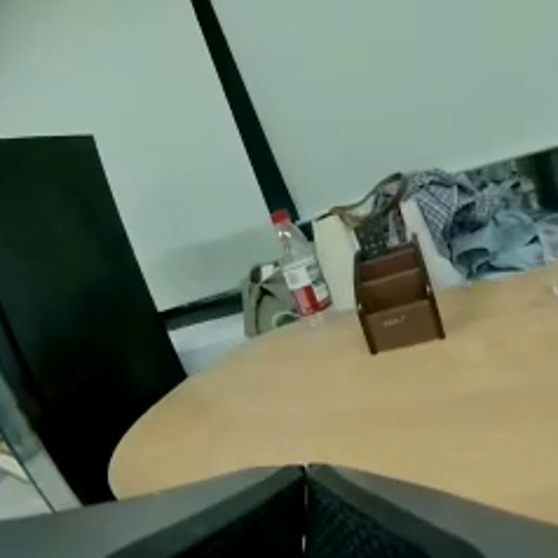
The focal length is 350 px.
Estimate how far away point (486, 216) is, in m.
0.73
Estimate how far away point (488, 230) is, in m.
0.71
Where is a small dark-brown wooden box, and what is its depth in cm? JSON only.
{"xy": [392, 296], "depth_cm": 45.5}
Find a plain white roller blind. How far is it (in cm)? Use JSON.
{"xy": [85, 41], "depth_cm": 110.9}
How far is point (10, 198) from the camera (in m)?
0.58
